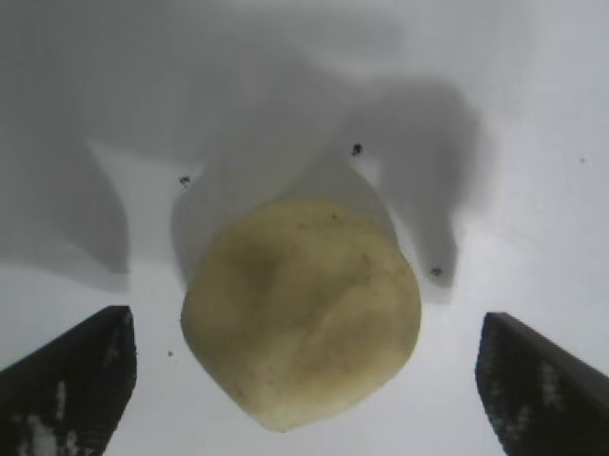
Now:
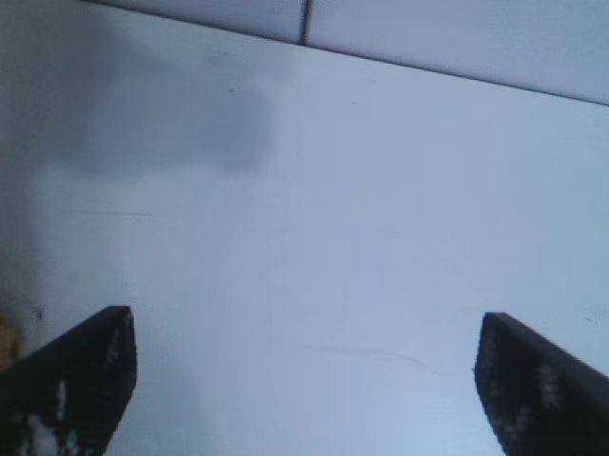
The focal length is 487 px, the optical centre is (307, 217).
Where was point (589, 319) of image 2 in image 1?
out of view
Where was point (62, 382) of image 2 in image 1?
on the gripper
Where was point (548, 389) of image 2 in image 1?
on the gripper
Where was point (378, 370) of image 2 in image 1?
out of view
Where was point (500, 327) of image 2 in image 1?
on the gripper
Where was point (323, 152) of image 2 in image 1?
out of view
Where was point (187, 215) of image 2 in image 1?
out of view
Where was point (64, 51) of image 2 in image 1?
out of view
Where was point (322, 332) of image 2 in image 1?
out of view
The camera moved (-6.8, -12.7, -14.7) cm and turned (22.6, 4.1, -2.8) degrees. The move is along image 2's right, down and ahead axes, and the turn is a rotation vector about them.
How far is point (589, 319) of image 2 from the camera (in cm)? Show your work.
In image 1: out of view, so can't triangulate
Estimated depth ≈ 28.0 cm
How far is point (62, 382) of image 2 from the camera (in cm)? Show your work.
In image 1: it moves with the camera, so can't triangulate
Estimated depth ≈ 8.8 cm
